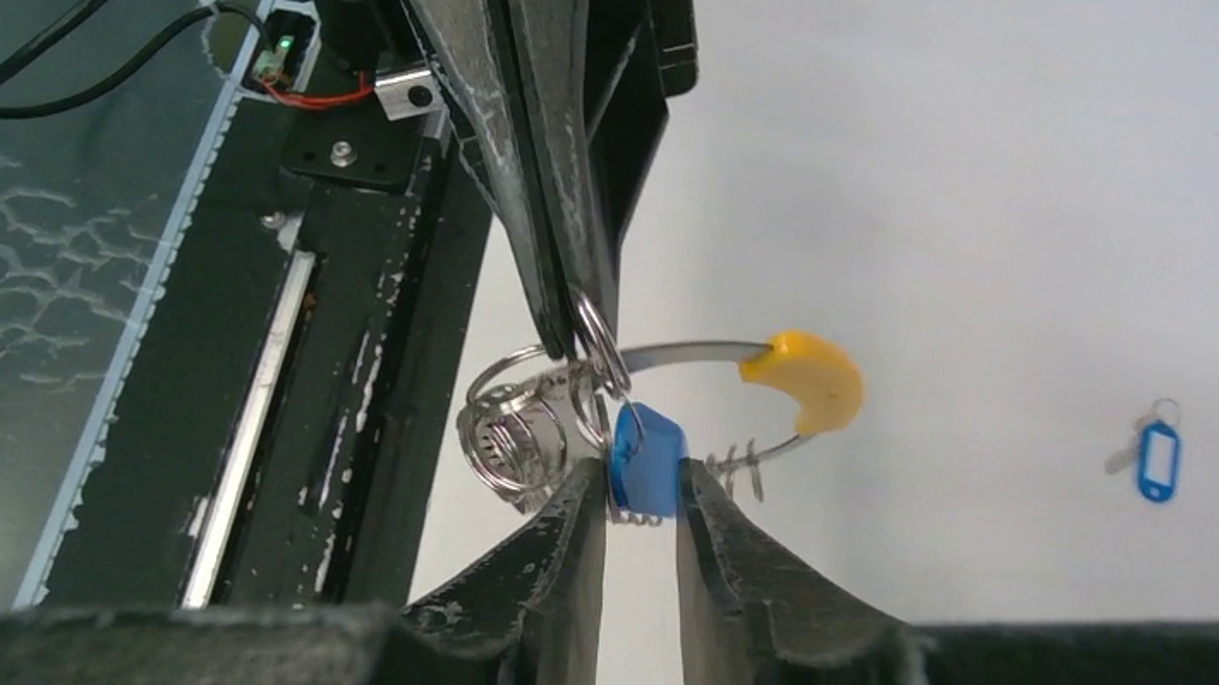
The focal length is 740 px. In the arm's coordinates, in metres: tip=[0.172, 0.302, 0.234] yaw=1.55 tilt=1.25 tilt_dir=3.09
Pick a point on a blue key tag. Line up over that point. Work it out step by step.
Blue key tag: at (649, 442)
Going straight down, the gripper lands at: (638, 474)
Gap right in the image ≈ 0.002 m
Gap up in the image ≈ 0.006 m
Image right, in the arm's axes = (cos(yaw), sin(yaw)) = (cos(1.55), sin(1.55)) = (0.021, 1.000)
Image up, in the arm's axes = (-sin(yaw), cos(yaw)) = (-1.000, 0.021)
Move = gap right × image right + gap up × image up = 0.002 × (0.021, 1.000) + 0.006 × (-1.000, 0.021) = (-0.006, 0.002) m
Target = tip + move = (0.172, 0.302) + (-0.006, 0.002) = (0.166, 0.304) m
Distance to move = √((-0.006)² + 0.002²) = 0.006 m
Lined up already (within 0.02 m)? 0.006 < 0.02, so yes
